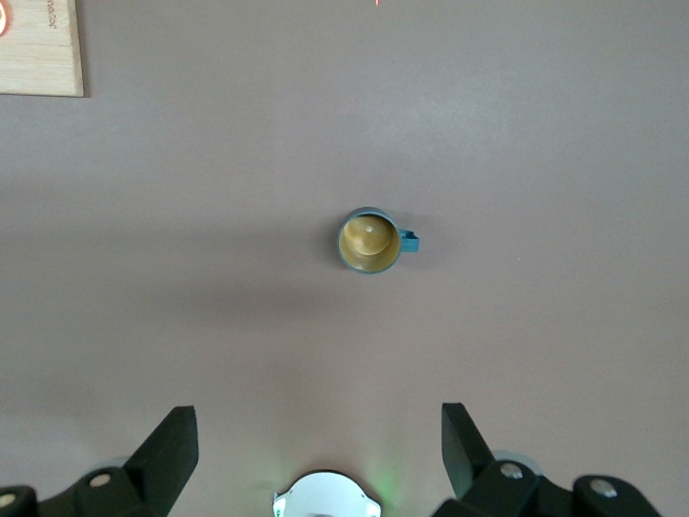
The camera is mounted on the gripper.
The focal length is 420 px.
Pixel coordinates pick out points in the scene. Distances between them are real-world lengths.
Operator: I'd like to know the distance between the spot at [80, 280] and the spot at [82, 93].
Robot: approximately 28.6 cm
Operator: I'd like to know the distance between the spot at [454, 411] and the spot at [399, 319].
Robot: approximately 51.7 cm
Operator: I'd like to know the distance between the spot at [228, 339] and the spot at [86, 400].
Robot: approximately 28.4 cm
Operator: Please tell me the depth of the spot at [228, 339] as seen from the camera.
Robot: approximately 67.4 cm
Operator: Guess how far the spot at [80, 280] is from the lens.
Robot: approximately 66.3 cm
